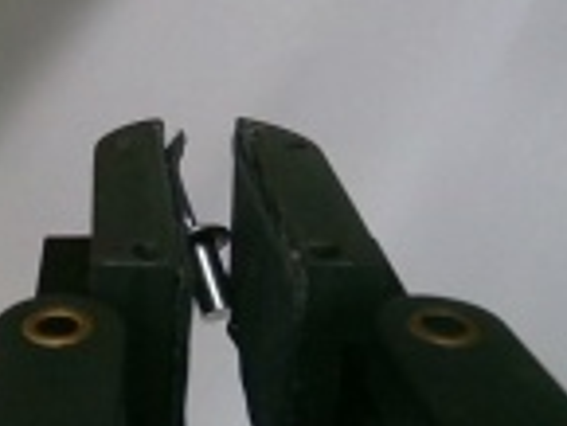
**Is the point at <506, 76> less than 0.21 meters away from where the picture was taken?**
no

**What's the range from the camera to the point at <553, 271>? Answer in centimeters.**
25 centimeters

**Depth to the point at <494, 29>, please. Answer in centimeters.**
27 centimeters

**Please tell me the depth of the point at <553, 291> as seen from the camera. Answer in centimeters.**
24 centimeters

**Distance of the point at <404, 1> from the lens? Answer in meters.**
0.27 meters

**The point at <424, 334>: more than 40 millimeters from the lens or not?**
yes

